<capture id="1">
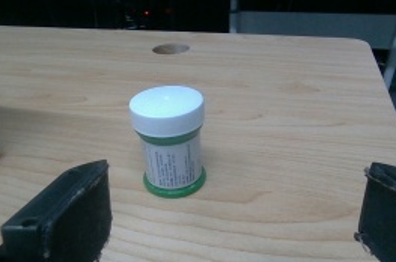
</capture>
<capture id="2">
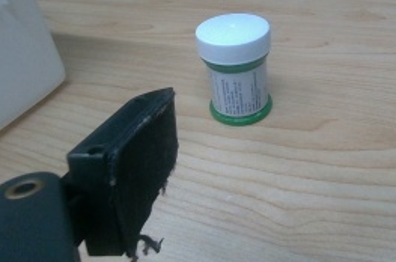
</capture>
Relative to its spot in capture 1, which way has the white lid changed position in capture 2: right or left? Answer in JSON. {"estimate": "right"}
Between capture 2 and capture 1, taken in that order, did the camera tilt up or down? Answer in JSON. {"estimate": "up"}
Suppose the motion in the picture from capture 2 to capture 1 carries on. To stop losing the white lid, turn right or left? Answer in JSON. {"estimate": "left"}
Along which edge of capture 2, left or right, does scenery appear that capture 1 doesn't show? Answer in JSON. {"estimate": "left"}
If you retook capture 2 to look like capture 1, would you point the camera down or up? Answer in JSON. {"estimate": "up"}
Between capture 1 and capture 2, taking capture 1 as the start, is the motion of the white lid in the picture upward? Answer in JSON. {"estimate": "yes"}
